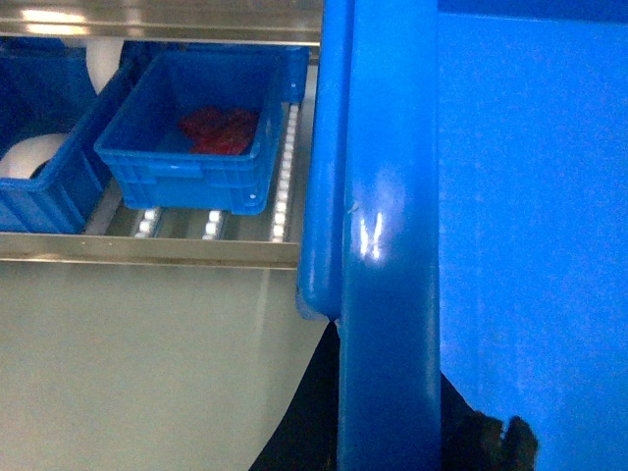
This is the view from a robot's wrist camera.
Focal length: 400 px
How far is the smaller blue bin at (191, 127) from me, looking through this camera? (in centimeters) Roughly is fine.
101cm.

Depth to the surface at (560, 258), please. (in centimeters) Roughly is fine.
22cm.

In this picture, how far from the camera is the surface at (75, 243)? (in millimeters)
812mm.

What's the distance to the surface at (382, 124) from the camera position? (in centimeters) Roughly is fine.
7cm.

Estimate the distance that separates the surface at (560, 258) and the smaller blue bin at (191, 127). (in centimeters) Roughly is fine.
97cm.

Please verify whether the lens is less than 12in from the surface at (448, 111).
Yes.

